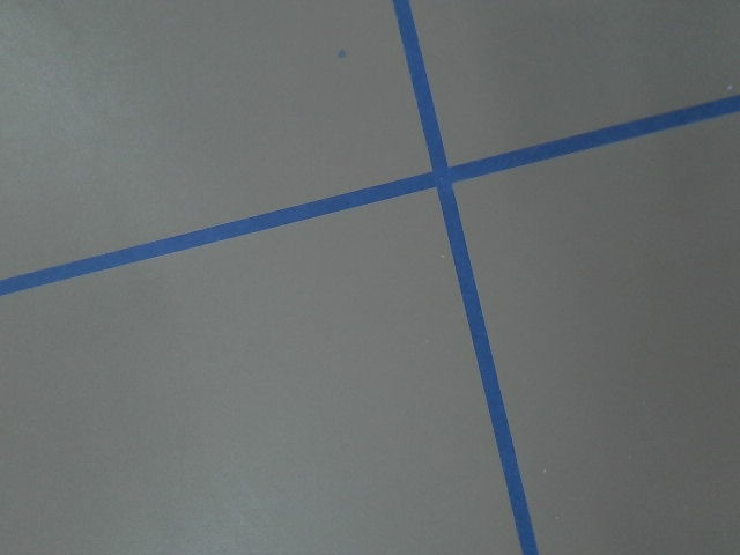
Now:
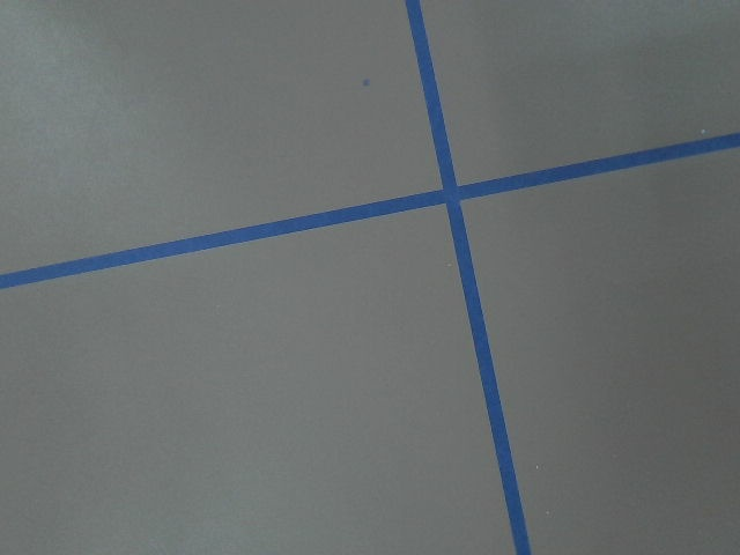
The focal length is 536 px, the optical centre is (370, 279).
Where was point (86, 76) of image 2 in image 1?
[40, 68]
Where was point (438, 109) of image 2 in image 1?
[424, 80]
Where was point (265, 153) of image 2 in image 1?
[235, 141]
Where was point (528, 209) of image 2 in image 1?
[529, 189]
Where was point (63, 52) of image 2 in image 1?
[14, 43]
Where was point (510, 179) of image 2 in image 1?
[507, 156]
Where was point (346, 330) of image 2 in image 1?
[333, 330]
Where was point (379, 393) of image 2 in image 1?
[372, 397]
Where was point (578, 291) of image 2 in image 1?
[587, 279]
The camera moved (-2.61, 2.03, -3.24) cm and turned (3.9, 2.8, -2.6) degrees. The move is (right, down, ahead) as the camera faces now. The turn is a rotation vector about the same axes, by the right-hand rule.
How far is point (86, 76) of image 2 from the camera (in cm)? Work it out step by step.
Match in image 1: (40, 68)
Lens distortion: small
Corrected for the turn = (40, 68) rotated by (-3.9, -2.8, 2.6) degrees = (21, 88)
Parallax in x = 21 - 86 = -65 px
Pixels from centre = 21 - 370 = -349 px
Depth = (focal length * move right - pixels from centre * move ahead) / parallax = (536 * (-2.61) - (-349) * (-3.24)) / (-65) = (-1398.96 - 1130.76) / (-65) = -2529.72 / (-65) = 38.9 cm
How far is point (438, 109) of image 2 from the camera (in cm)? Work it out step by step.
Match in image 1: (424, 80)
Lens distortion: small
Corrected for the turn = (424, 80) rotated by (-3.9, -2.8, 2.6) degrees = (405, 123)
Parallax in x = 405 - 438 = -33 px
Pixels from centre = 405 - 370 = 35 px
Depth = (focal length * move right - pixels from centre * move ahead) / parallax = (536 * (-2.61) - 35 * (-3.24)) / (-33) = (-1398.96 - (-113.4)) / (-33) = -1285.56 / (-33) = 39.0 cm
